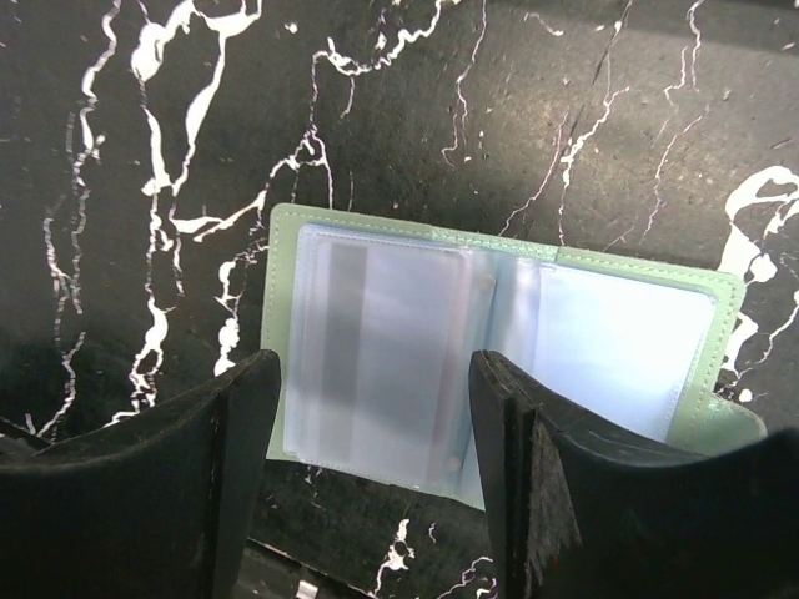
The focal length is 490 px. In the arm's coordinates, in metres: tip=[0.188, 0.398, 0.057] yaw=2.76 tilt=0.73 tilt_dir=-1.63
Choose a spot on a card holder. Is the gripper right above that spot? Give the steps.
Card holder: pixel (387, 350)
Where the gripper would land: (401, 331)
Offset right in the picture ≈ -0.005 m
Offset up in the picture ≈ -0.009 m
Picture right, in the arm's axes = (cos(yaw), sin(yaw)) = (cos(2.76), sin(2.76)) = (-0.928, 0.372)
Picture up, in the arm's axes = (-sin(yaw), cos(yaw)) = (-0.372, -0.928)
Move = offset right × picture right + offset up × picture up = -0.005 × (-0.928, 0.372) + (-0.009) × (-0.372, -0.928) = (0.008, 0.006) m
New position = tip + move = (0.188, 0.398) + (0.008, 0.006) = (0.196, 0.404) m
Distance to move = √(0.008² + 0.006²) = 0.010 m
Lined up (within 0.02 m)? 0.010 < 0.02, so yes
